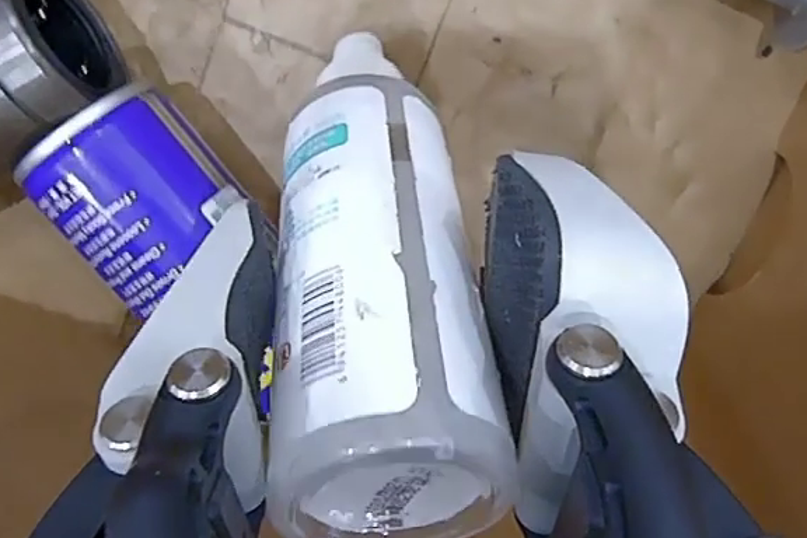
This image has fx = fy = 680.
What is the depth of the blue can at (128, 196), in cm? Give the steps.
Real size ≈ 4.0 cm
Endpoints: (73, 246), (197, 135)
Apparent size = √((197 − 73)² + (246 − 135)²) = 166 px
Depth = focal length × real size ÷ apparent size = 680 × 4.0 ÷ 166 = 16.4 cm
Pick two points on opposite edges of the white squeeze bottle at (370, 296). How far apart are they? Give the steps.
Real size ≈ 3.1 cm
Endpoints: (278, 296), (478, 296)
Apparent size = 478 − 278 = 200 px
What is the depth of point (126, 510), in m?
0.070
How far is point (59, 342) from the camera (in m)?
0.205
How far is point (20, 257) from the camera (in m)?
0.214
